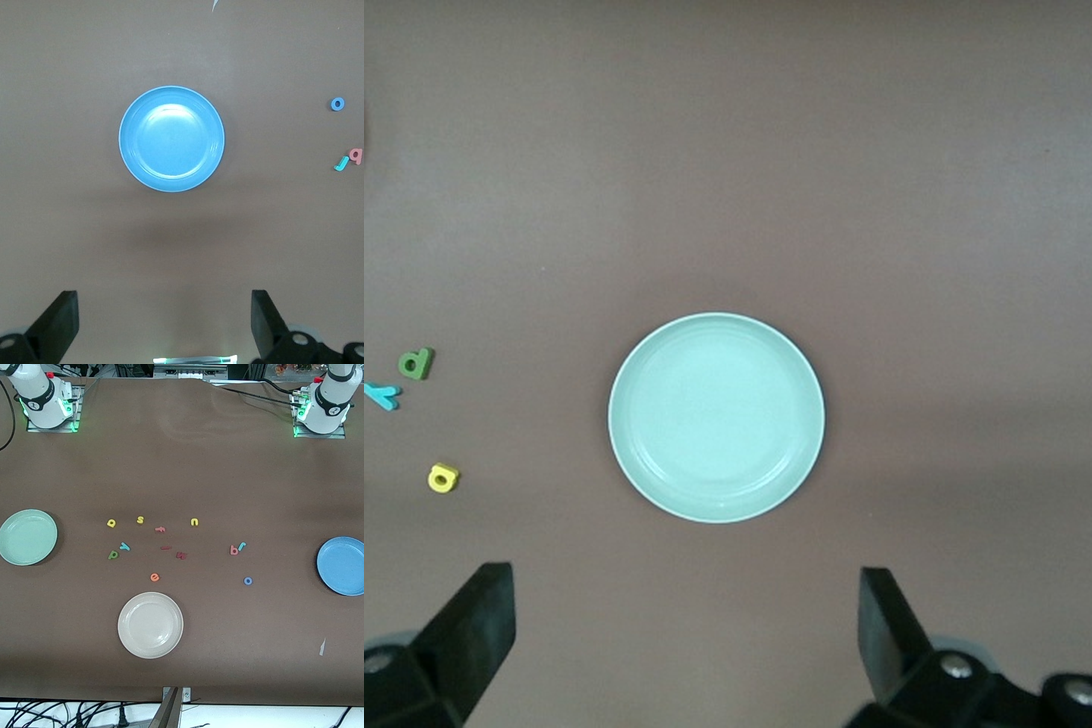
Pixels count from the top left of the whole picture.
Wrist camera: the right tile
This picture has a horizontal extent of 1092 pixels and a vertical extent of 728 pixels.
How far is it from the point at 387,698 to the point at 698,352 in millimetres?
458

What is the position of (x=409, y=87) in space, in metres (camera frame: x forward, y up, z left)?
(0.526, 0.249, 0.286)

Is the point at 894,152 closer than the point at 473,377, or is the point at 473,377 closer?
the point at 894,152

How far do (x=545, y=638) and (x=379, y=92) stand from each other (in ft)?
1.798

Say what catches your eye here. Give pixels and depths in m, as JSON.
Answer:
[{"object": "pale green plate", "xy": [716, 417], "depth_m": 0.560}]

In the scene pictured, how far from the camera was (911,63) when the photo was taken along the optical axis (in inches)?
20.34

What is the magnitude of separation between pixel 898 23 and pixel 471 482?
58.5cm

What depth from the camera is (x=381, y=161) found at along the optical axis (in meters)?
0.535

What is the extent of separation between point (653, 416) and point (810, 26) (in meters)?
0.378

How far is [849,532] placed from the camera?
578mm

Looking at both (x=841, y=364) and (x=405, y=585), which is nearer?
(x=841, y=364)

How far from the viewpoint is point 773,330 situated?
52.6 centimetres

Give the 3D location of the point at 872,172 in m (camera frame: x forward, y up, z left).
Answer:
(0.530, 0.174, -0.131)

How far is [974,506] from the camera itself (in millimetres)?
573

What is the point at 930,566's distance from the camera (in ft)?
1.909

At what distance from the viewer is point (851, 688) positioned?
60.2cm

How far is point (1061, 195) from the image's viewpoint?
1.739 ft
